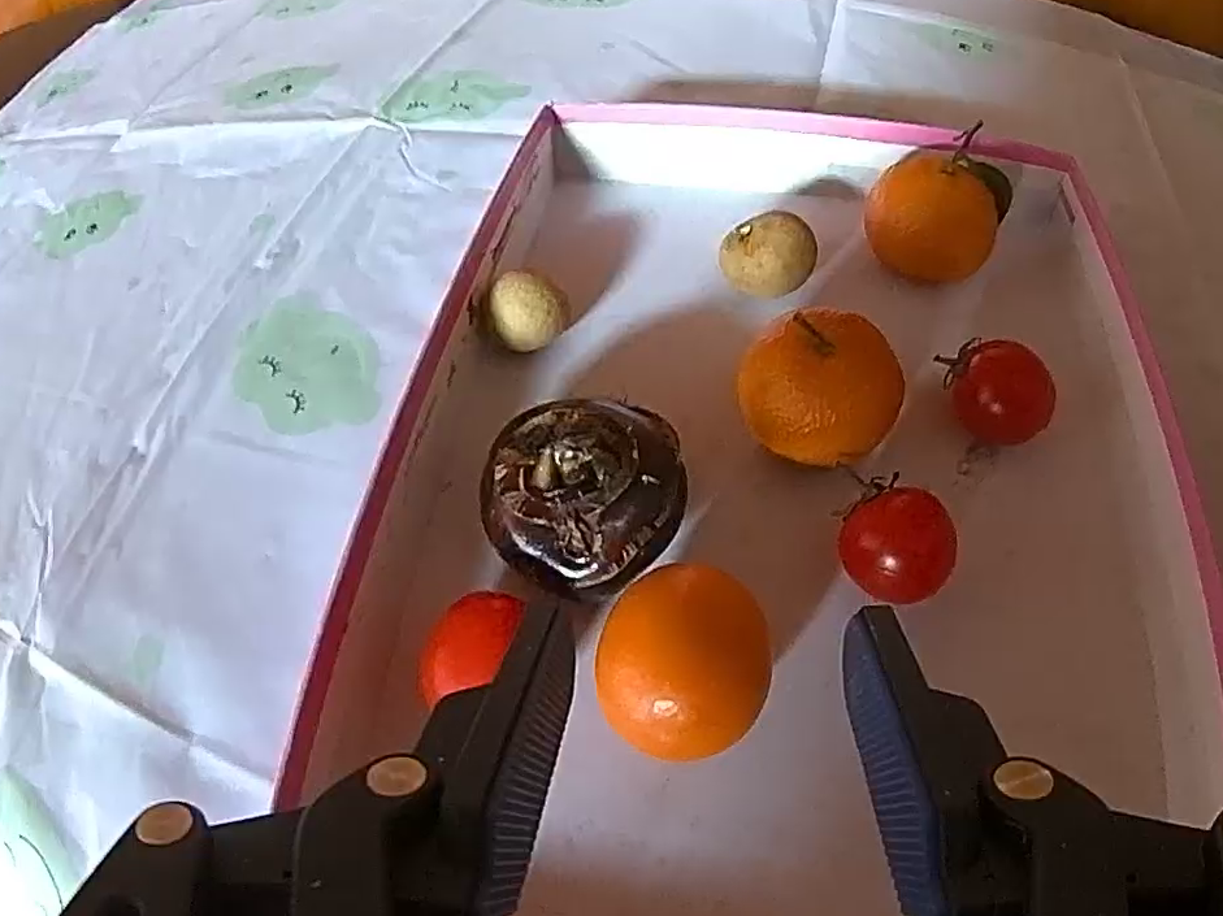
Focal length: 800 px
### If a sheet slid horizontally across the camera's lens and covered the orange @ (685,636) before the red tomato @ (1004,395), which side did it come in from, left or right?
Left.

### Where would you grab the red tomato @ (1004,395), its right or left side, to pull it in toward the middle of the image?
Left.

